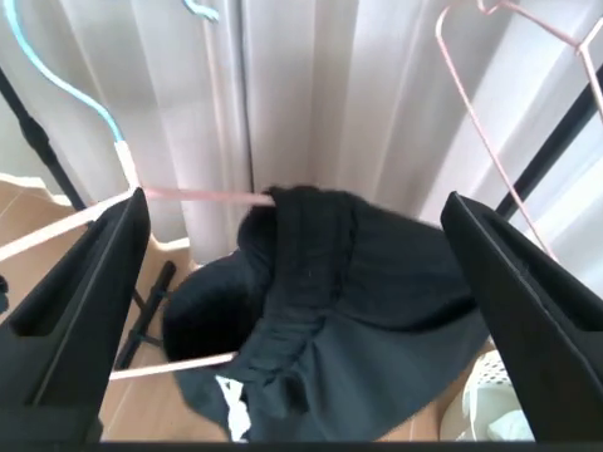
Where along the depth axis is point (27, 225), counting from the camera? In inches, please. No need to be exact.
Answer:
55in
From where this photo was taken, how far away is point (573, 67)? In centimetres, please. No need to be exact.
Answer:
61cm
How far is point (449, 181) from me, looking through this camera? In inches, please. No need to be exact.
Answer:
34in
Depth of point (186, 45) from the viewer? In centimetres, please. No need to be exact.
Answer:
71cm
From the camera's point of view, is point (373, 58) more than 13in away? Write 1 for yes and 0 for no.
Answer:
1
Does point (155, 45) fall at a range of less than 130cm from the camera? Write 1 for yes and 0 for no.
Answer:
1
